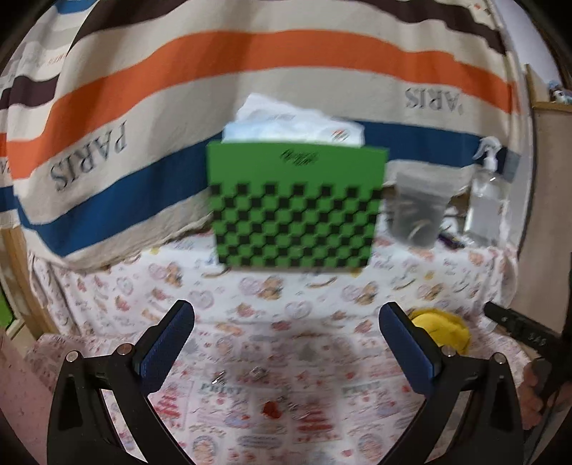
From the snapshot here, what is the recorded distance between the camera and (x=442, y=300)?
0.30 metres

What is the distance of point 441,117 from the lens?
0.808 feet

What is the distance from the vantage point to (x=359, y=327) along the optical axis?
1.015ft

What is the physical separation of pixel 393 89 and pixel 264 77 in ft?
0.65

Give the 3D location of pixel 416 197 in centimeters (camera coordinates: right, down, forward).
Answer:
(18.1, -5.7, 26.0)

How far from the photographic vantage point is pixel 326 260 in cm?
23.5

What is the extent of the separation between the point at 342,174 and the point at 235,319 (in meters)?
0.23

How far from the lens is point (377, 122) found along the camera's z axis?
0.909ft

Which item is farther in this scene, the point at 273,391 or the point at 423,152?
the point at 423,152

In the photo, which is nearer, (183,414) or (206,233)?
(183,414)

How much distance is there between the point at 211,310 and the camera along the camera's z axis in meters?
0.28

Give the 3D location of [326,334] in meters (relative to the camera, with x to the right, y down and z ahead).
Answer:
(0.065, 0.149, 0.313)

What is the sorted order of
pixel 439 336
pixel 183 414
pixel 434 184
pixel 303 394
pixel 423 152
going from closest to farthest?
pixel 183 414, pixel 303 394, pixel 434 184, pixel 439 336, pixel 423 152

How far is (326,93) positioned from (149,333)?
1.061 feet

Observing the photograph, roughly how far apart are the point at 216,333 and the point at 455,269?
1.284 ft

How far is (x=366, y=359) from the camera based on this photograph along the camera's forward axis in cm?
26.4

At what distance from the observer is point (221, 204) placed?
20.6 cm
